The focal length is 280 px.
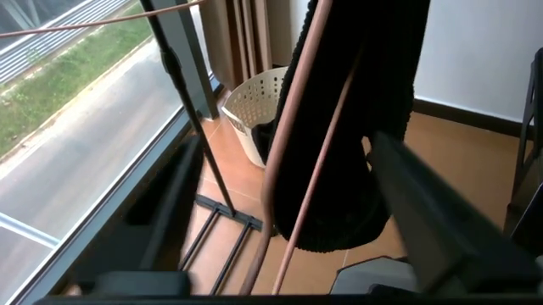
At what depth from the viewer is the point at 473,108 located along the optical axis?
137.1 centimetres

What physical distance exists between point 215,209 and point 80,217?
58.9cm

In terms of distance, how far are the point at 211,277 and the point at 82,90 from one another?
34.26 inches

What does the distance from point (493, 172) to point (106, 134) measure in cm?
175.0

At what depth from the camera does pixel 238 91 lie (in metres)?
1.224

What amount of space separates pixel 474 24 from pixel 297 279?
1241 millimetres

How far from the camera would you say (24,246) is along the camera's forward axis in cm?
102.7

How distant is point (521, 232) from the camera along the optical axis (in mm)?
293

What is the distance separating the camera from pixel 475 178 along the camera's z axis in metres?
1.247

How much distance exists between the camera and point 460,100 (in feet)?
4.534

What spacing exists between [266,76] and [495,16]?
0.923m

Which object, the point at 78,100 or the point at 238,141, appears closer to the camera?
the point at 78,100

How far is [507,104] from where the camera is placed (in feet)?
4.105

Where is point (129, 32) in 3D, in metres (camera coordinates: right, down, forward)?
(-0.560, -0.490, 1.099)

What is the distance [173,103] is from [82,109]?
45.8 centimetres

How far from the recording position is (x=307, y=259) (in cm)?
106.6

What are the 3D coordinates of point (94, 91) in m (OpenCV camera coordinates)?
(-0.686, -0.249, 1.079)

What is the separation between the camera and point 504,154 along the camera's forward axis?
1.309 meters

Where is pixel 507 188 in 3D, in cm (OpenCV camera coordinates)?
(106.2, 15.3, 120.9)
